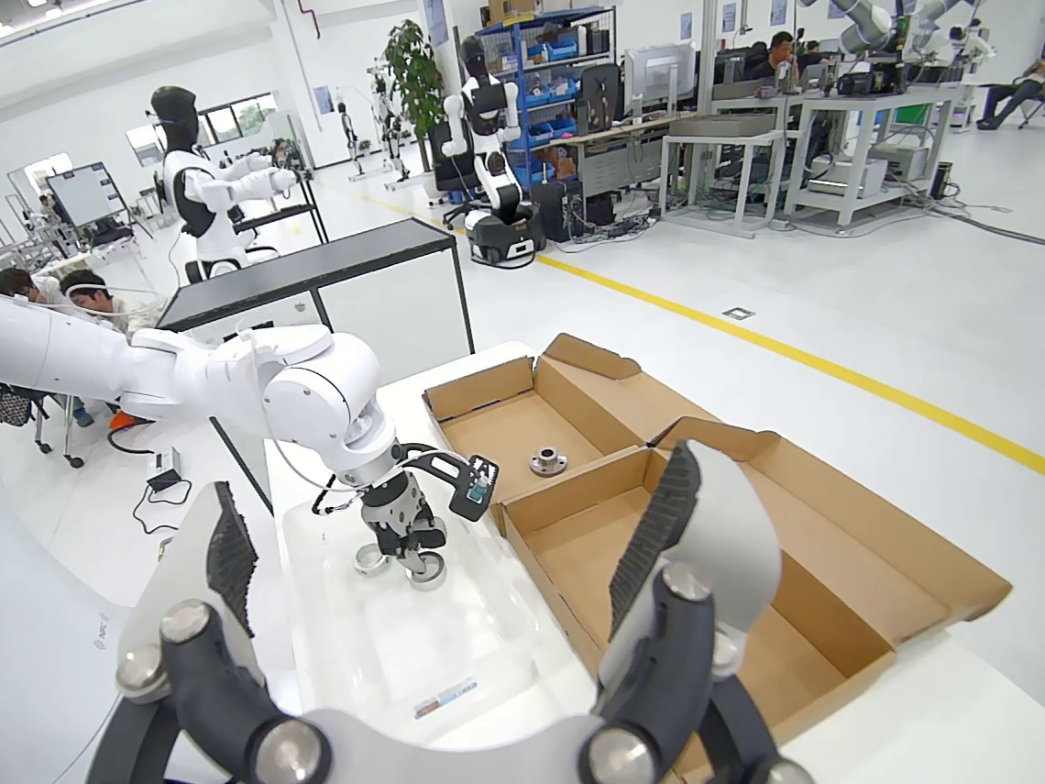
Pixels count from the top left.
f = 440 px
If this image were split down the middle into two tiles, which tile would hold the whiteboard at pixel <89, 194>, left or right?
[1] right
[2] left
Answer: [2] left
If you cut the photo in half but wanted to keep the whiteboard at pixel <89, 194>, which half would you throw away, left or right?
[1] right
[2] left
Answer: [1] right
